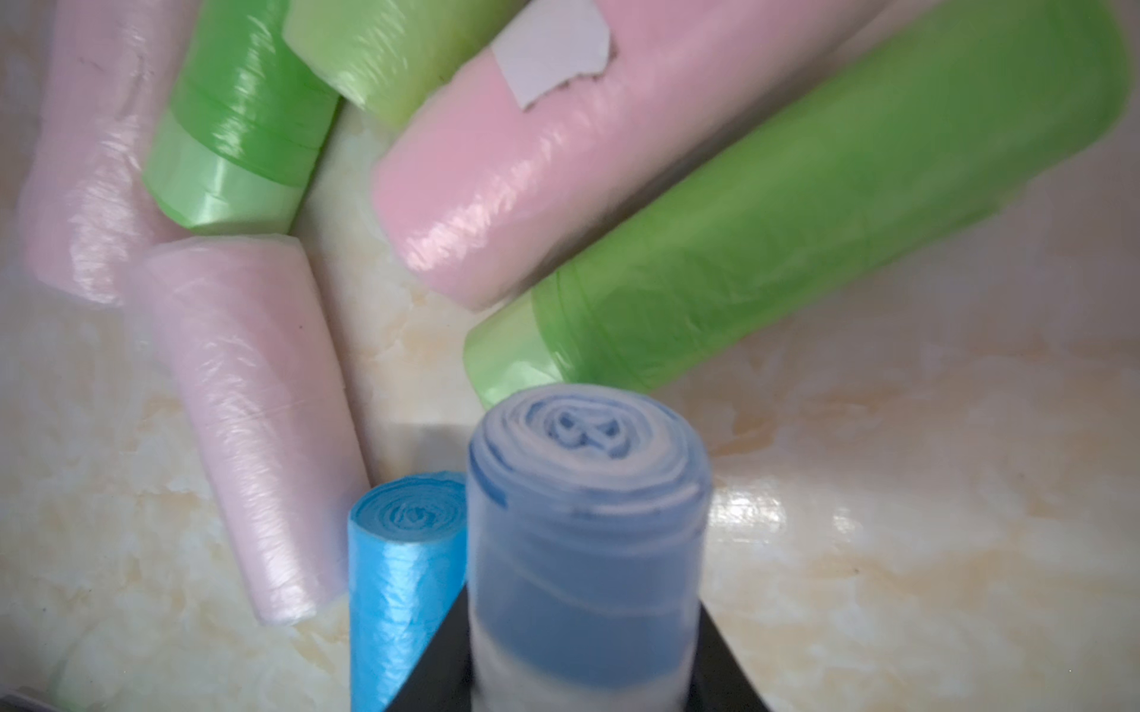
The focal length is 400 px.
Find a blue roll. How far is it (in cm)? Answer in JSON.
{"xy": [409, 517], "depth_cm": 14.4}
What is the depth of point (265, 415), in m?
0.14
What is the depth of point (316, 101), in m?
0.14
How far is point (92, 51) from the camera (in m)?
0.14
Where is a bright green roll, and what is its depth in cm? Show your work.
Location: (904, 149)
Edge pixels: (748, 136), (847, 282)
Span in pixels = √((847 − 748)² + (282 − 136)²) = 176 px
Physical span ≈ 3.9 cm
Distance = focal length × physical span ÷ span in pixels = 400 × 3.9 ÷ 176 = 8.9 cm
